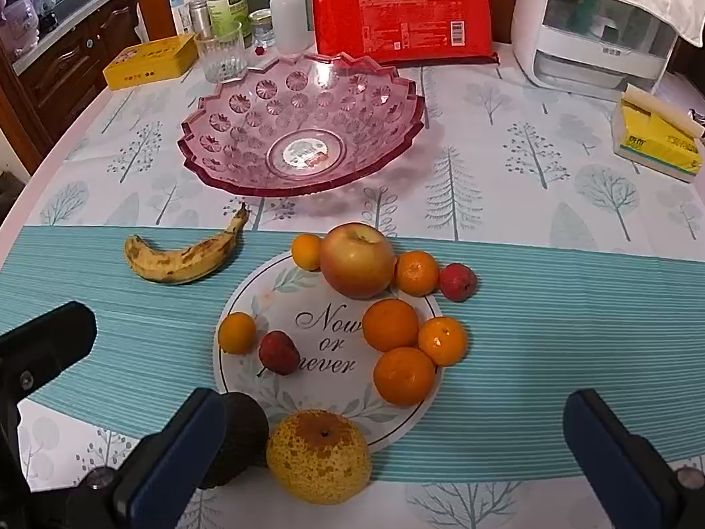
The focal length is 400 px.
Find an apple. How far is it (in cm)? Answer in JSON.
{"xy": [358, 261], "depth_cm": 31.8}
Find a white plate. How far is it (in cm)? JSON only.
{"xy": [292, 299], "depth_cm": 35.8}
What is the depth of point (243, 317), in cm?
31.8
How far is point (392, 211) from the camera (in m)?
0.418
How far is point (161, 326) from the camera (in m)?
0.336
